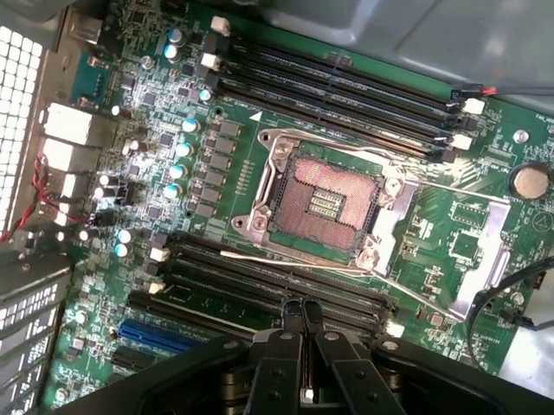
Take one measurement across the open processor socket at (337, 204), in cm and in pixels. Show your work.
True span ≈ 8.5 cm
Edge pixels: (260, 182), (396, 222)
Span in pixels = √((396 - 260)² + (222 - 182)²) = 142 px
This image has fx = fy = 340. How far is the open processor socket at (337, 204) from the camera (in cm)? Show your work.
Distance from the camera = focal length · true span / span in pixels = 340 · 8.5 / 142 = 20.4 cm
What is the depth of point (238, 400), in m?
0.10
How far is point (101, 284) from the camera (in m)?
0.22
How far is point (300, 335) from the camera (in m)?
0.11
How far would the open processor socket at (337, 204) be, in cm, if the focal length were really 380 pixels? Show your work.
Distance from the camera = focal length · true span / span in pixels = 380 · 8.5 / 142 = 22.7 cm
